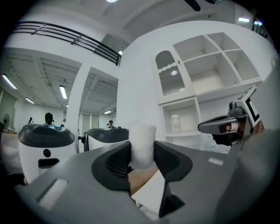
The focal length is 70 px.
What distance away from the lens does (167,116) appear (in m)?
0.573

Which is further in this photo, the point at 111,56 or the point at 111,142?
the point at 111,56

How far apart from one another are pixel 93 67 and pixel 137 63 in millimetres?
989

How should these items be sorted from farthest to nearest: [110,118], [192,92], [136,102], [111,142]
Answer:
[110,118]
[136,102]
[111,142]
[192,92]

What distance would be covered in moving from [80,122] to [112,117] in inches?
114.97

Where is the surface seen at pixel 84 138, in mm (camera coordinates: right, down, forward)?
(-671, 338, 611)

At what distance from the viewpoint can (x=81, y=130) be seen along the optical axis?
410.6 cm

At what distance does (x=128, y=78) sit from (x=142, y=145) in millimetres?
1499

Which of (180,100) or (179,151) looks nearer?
(179,151)

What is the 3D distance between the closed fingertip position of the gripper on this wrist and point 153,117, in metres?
0.741

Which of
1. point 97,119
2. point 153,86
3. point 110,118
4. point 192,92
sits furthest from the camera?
point 110,118

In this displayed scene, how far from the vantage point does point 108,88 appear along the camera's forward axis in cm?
237.3

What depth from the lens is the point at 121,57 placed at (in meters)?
1.883

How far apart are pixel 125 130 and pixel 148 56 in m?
1.306

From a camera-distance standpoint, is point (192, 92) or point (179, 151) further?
point (192, 92)

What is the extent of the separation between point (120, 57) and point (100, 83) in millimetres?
1211

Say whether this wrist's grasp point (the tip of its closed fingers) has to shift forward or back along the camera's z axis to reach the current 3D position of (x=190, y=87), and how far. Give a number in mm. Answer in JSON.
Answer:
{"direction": "forward", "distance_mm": 275}

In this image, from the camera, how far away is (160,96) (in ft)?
1.742

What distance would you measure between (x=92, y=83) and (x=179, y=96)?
7.692 ft

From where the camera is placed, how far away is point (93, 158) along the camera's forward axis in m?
0.043

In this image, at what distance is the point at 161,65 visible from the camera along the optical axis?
559 millimetres

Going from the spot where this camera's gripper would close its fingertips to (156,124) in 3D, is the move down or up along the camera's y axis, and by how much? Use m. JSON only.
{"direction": "down", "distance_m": 0.122}

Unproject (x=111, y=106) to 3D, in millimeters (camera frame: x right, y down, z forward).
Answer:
(-2077, -261, 4332)

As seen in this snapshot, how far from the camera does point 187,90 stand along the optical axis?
398 mm

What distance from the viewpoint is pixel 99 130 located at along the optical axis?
1.963 feet

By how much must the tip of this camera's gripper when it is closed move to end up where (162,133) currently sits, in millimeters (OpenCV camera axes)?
(164, 129, 384)

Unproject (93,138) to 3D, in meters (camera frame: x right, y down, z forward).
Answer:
(-0.443, 0.264, 0.510)
